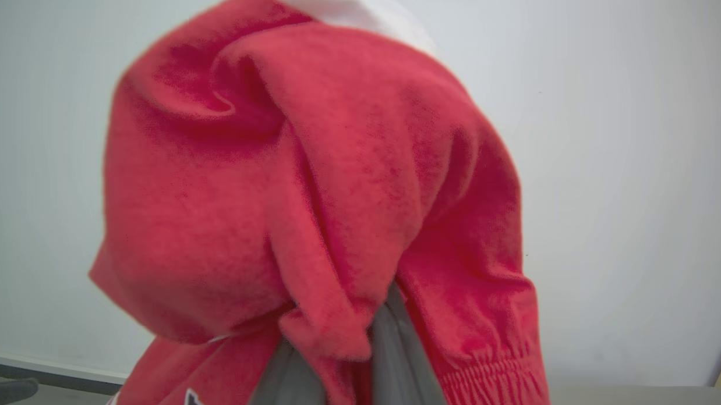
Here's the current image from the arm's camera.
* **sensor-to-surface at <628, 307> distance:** 0.689 m.
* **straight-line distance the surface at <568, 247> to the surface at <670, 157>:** 0.321 m.
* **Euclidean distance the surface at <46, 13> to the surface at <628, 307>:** 1.490 m.
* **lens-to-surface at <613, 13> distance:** 0.616 m.
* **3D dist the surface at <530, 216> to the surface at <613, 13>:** 0.467 m.
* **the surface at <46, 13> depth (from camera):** 0.562 m.
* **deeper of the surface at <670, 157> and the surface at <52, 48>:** The surface at <670, 157>.
